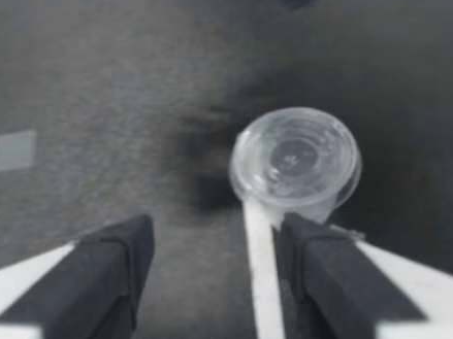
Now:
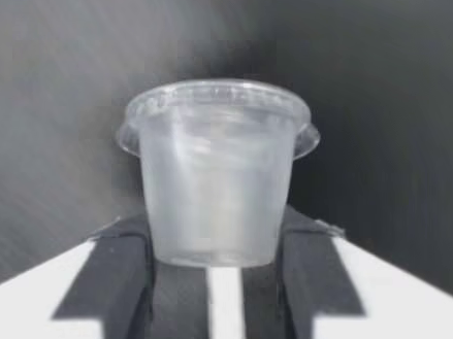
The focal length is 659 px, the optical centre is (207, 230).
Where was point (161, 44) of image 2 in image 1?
[203, 92]
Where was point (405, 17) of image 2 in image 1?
[395, 57]
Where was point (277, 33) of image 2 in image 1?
[294, 77]
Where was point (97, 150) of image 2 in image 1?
[157, 173]
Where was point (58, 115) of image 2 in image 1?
[124, 150]
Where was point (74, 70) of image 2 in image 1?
[135, 116]
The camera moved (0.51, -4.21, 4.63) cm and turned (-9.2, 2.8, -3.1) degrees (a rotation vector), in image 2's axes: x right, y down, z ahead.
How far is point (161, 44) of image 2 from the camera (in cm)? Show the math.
Same point in image 1: (203, 92)
Lens distortion: small
With the camera's turn undone = (203, 92) rotated by (9.2, -2.8, 3.1) degrees = (181, -24)
Parallax in y = -24 - 44 = -68 px
Pixels from centre = -24 - 230 = -254 px
Depth = (focal length * move down - pixels from centre * move ahead) / parallax = (659 * (-4.21) - (-254) * 4.63) / (-68) = (-2774.39 - (-1176.02)) / (-68) = -1598.37 / (-68) = 23.5 cm
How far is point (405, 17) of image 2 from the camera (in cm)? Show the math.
Same point in image 1: (395, 57)
Lens distortion: small
With the camera's turn undone = (395, 57) rotated by (9.2, -2.8, 3.1) degrees = (382, -49)
Parallax in y = -49 - 17 = -66 px
Pixels from centre = -49 - 230 = -279 px
Depth = (focal length * move down - pixels from centre * move ahead) / parallax = (659 * (-4.21) - (-279) * 4.63) / (-66) = (-2774.39 - (-1291.77)) / (-66) = -1482.62 / (-66) = 22.5 cm
